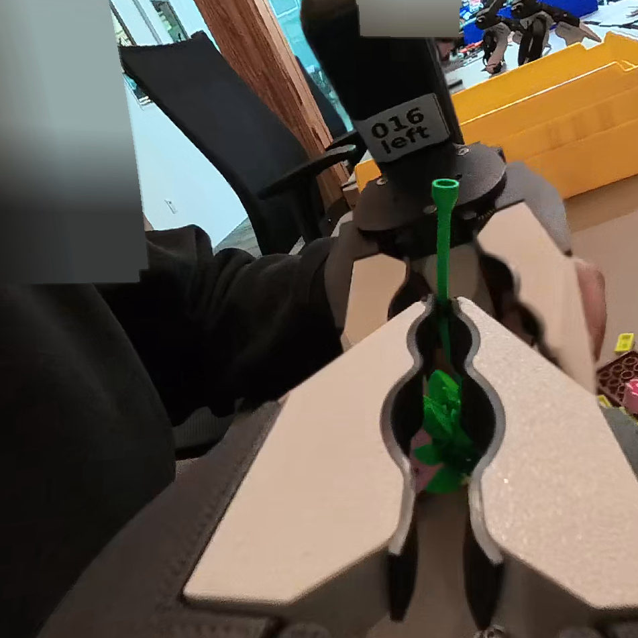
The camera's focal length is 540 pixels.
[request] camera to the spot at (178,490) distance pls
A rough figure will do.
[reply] The camera sees the spot at (178,490) at a depth of 8cm.
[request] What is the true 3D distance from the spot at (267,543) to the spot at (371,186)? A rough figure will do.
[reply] The distance of the spot at (267,543) from the spot at (371,186) is about 22cm.
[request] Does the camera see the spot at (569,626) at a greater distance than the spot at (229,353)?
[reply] No.
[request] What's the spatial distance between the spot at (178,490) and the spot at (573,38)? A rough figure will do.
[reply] The real-world distance between the spot at (178,490) and the spot at (573,38) is approximately 126cm.
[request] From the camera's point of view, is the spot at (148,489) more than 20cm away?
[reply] Yes.
